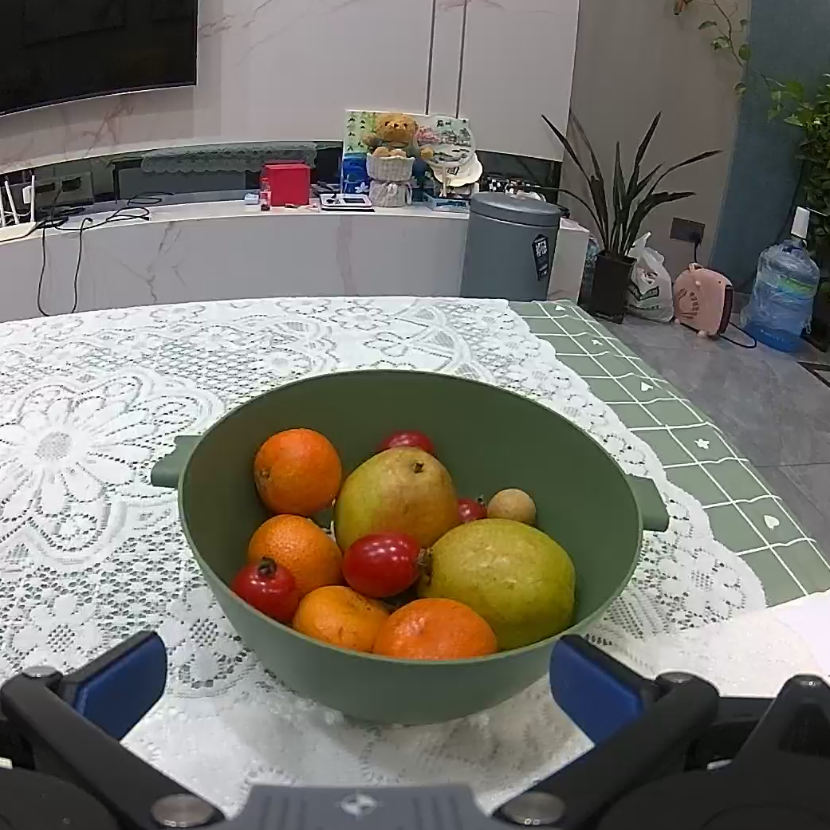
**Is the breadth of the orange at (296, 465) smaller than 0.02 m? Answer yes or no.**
No

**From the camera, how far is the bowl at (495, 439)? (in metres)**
Approximately 0.319 m

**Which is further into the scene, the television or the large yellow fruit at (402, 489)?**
The television

